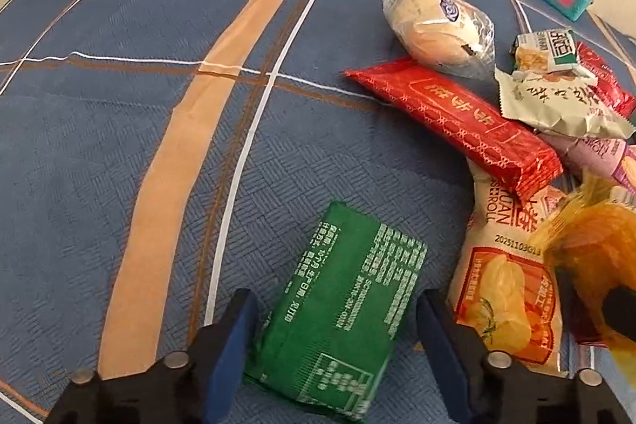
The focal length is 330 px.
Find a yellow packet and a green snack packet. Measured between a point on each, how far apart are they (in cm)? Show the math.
Yellow packet: at (600, 233), depth: about 10.0 cm
Green snack packet: at (322, 350), depth: about 10.0 cm
Difference in the image plane: about 11.5 cm
Depth difference = 10.0 - 10.0 = 0.0 cm
Distance = sqrt(difference in the image plane^2 + depth difference^2) = sqrt(11.5^2 + 0.0^2) = 11.5 cm
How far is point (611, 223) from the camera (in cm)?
9.8
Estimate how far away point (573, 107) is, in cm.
14.6
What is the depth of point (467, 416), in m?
0.062
